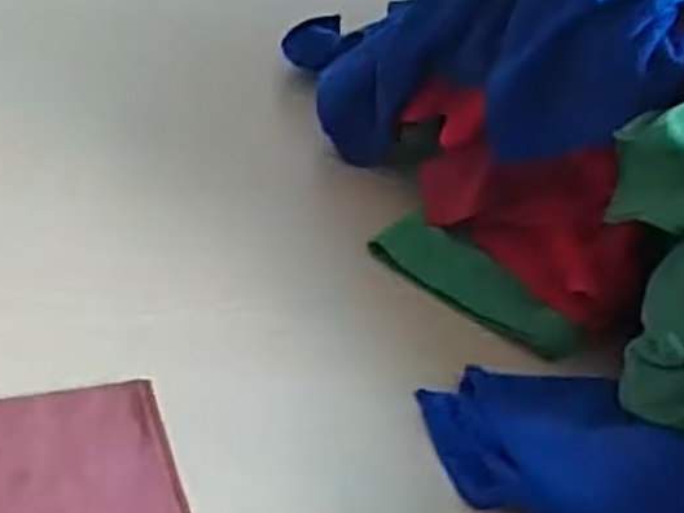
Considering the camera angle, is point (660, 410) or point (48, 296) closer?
point (660, 410)

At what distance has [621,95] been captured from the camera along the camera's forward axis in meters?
0.646

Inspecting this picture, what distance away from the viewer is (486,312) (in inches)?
27.99

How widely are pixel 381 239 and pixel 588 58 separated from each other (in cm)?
20.1

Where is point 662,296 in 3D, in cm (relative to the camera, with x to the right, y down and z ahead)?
(19.4, 2.4, 59.5)

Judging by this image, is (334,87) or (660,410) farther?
(334,87)

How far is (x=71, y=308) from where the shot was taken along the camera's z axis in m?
0.761

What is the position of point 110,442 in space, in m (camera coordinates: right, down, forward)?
(-0.127, 0.102, 0.543)

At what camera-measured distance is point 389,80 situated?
0.798 m

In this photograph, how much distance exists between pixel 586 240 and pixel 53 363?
0.398 meters

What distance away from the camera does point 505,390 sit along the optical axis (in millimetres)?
628

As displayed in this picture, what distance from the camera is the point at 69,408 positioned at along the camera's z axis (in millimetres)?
558

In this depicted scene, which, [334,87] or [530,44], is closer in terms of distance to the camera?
[530,44]

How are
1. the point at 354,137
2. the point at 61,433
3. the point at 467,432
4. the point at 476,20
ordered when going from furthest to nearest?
1. the point at 354,137
2. the point at 476,20
3. the point at 467,432
4. the point at 61,433

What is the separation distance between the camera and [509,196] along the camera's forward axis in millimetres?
723

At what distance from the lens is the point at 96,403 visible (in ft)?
1.847

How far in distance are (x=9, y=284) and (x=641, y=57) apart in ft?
1.622

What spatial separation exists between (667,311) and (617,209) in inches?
4.63

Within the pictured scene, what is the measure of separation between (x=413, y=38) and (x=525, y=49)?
0.415 feet

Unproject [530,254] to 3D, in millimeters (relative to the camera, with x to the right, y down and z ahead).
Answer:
(136, -1, 711)

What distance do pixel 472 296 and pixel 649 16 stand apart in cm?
22.7

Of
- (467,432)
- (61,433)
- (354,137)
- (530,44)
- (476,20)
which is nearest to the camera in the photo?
(61,433)

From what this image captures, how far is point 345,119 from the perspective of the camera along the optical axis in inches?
32.69
